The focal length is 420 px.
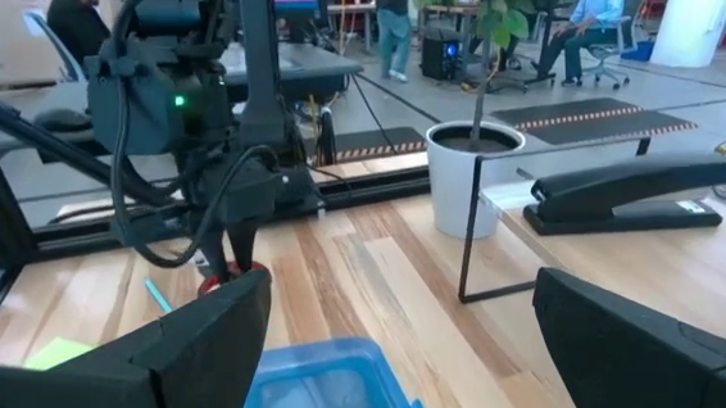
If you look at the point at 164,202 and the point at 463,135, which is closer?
the point at 164,202

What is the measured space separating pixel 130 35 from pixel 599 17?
17.200 feet

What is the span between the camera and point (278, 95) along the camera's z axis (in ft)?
1.876

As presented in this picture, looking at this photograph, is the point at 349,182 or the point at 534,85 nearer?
the point at 349,182

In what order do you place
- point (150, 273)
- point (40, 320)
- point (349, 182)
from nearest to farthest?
point (40, 320) < point (150, 273) < point (349, 182)

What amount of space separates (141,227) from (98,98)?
10.4 cm

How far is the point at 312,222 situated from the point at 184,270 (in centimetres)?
20.5

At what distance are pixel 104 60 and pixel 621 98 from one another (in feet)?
17.166

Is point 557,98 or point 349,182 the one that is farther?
point 557,98

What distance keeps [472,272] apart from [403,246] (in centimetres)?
10.7

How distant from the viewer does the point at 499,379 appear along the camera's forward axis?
1.283ft

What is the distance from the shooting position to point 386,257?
1.892 ft

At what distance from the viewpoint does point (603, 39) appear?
4656 millimetres

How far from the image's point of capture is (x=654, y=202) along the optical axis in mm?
352

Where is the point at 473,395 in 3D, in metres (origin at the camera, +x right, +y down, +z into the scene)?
(0.102, 0.177, 0.374)

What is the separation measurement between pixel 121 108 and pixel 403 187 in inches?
20.05

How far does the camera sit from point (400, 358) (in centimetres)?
41.6

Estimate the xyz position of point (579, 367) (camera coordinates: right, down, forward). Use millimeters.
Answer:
(46, 35, 86)

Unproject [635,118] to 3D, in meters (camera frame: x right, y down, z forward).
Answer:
(2.527, -0.789, 3.825)

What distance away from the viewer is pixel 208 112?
336 mm

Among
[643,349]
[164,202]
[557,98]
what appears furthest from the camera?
[557,98]

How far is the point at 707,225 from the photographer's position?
34.7cm

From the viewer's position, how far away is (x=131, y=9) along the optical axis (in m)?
0.309
